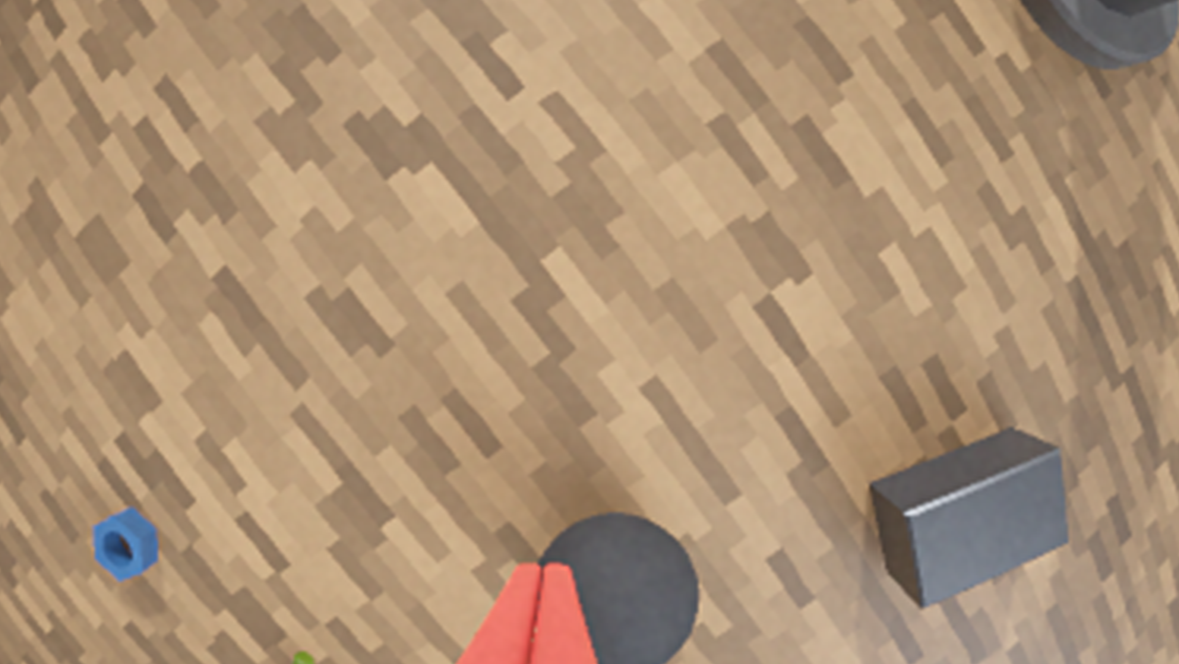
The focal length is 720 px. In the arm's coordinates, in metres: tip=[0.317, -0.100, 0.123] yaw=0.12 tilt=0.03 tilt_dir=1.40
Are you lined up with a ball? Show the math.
Ball: pixel (627, 589)
Spot straight below the gripper: (558, 453)
Error right in the image ~ 0.022 m
Error up in the image ~ -0.028 m
Image right, in the arm's axes = (cos(yaw), sin(yaw)) = (cos(0.12), sin(0.12)) = (0.993, 0.120)
Image up, in the arm's axes = (-sin(yaw), cos(yaw)) = (-0.120, 0.993)
Move = error right * image right + error up * image up = 0.022 * (0.993, 0.120) + (-0.028) * (-0.120, 0.993) = (0.025, -0.025) m
Goal = tip + move = (0.317, -0.100) + (0.025, -0.025) = (0.342, -0.125) m
Distance to move = sqrt(0.025**2 + (-0.025)**2) = 0.035 m
Lined up (within 0.02 m)? 0.035 >= 0.02, so no
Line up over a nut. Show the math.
Nut: pixel (118, 551)
Spot straight below the gripper: (558, 453)
Error right in the image ~ -0.190 m
Error up in the image ~ -0.044 m
Image right, in the arm's axes = (cos(yaw), sin(yaw)) = (cos(0.12), sin(0.12)) = (0.993, 0.120)
Image up, in the arm's axes = (-sin(yaw), cos(yaw)) = (-0.120, 0.993)
Move = error right * image right + error up * image up = -0.190 * (0.993, 0.120) + (-0.044) * (-0.120, 0.993) = (-0.183, -0.066) m
Goal = tip + move = (0.317, -0.100) + (-0.183, -0.066) = (0.134, -0.166) m
Distance to move = sqrt((-0.183)**2 + (-0.066)**2) = 0.195 m
Already lined up (within 0.02 m)? 0.195 >= 0.02, so no
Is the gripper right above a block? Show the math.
Block: pixel (971, 513)
Spot straight below the gripper: (558, 453)
Error right in the image ~ 0.142 m
Error up in the image ~ -0.013 m
Image right, in the arm's axes = (cos(yaw), sin(yaw)) = (cos(0.12), sin(0.12)) = (0.993, 0.120)
Image up, in the arm's axes = (-sin(yaw), cos(yaw)) = (-0.120, 0.993)
Move = error right * image right + error up * image up = 0.142 * (0.993, 0.120) + (-0.013) * (-0.120, 0.993) = (0.143, 0.004) m
Goal = tip + move = (0.317, -0.100) + (0.143, 0.004) = (0.460, -0.096) m
Distance to move = sqrt(0.143**2 + 0.004**2) = 0.143 m
Lined up (within 0.02 m)? 0.143 >= 0.02, so no
